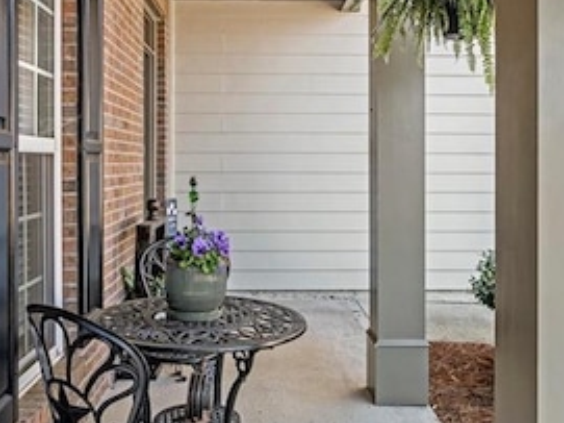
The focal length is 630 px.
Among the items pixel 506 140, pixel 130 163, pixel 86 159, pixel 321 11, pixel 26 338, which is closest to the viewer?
pixel 506 140

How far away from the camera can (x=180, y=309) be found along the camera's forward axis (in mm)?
2374

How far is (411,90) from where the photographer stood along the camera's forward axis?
3.62 m

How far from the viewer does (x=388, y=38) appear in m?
2.98

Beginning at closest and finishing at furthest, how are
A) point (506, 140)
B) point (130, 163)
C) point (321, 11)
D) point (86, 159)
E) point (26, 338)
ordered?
1. point (506, 140)
2. point (26, 338)
3. point (86, 159)
4. point (130, 163)
5. point (321, 11)

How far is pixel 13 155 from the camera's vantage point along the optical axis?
221 centimetres

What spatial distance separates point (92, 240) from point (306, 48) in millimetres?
3891

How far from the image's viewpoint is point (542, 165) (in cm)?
156

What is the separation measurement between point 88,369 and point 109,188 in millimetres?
1100

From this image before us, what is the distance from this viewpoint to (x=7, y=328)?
2.14 m

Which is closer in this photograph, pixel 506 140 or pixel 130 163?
pixel 506 140

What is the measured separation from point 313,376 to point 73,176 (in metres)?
2.12

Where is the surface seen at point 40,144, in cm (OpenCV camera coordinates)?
(-109, -31, 283)

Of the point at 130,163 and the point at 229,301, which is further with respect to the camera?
the point at 130,163

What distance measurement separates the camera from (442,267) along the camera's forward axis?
6.79 m

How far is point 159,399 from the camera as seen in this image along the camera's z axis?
383 cm

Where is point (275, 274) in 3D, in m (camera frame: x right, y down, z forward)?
(-0.07, 0.63, 6.66)

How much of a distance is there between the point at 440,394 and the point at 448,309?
236cm

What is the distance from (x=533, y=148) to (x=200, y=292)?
4.21 feet

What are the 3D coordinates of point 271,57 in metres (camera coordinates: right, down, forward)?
(-0.11, -1.61, 6.47)

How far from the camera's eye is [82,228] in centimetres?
314

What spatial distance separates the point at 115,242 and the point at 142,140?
1.43 metres

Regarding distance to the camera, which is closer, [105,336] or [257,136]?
[105,336]
